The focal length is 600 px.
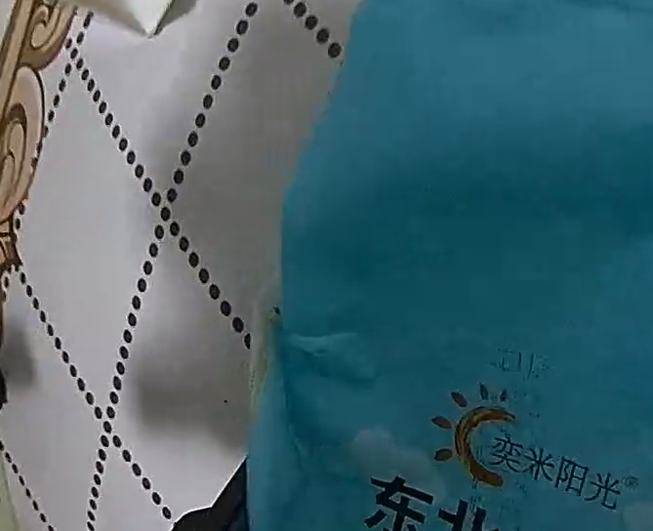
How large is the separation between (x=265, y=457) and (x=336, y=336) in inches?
0.89

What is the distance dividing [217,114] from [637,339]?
0.337 ft

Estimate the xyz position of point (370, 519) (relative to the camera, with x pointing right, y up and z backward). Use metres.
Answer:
(0.005, -0.039, -0.086)

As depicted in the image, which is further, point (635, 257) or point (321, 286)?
point (321, 286)

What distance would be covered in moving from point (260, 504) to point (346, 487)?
0.015 m

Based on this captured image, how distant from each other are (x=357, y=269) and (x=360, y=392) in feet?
0.059

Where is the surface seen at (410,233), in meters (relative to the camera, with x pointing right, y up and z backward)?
(0.012, 0.005, -0.086)

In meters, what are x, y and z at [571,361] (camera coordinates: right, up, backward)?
(0.031, -0.013, -0.073)

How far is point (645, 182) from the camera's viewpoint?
68mm

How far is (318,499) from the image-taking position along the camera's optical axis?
0.297 ft

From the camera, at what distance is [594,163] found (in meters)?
0.072

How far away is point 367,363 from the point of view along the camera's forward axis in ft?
0.286

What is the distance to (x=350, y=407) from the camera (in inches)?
3.47

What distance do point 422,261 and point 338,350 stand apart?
0.061ft

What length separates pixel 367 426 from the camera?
0.285ft

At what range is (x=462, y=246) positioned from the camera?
82 mm

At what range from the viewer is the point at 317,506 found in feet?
0.297

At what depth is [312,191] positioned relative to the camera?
9.4 cm
